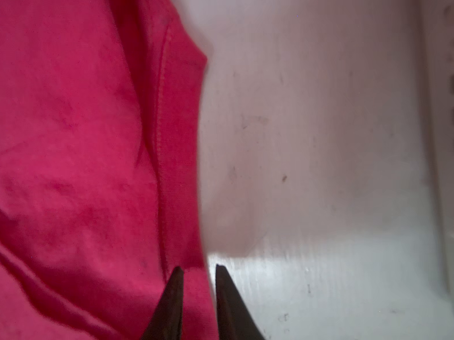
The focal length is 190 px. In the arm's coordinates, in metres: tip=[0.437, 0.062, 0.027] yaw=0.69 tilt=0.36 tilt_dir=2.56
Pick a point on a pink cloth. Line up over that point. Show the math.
Pink cloth: at (67, 80)
Where the gripper would land: (199, 260)
Offset right in the picture ≈ -0.062 m
Offset up in the picture ≈ 0.089 m
Picture right, in the arm's axes = (cos(yaw), sin(yaw)) = (cos(0.69), sin(0.69)) = (0.771, 0.637)
Picture up, in the arm's axes = (-sin(yaw), cos(yaw)) = (-0.637, 0.771)
Move = offset right * picture right + offset up * picture up = -0.062 * (0.771, 0.637) + 0.089 * (-0.637, 0.771) = (-0.104, 0.029) m
New position = tip + move = (0.437, 0.062) + (-0.104, 0.029) = (0.333, 0.091) m
Length of the move = sqrt((-0.104)^2 + 0.029^2) = 0.108 m
Lined up before the move (within 0.02 m)? 0.108 >= 0.02, so no
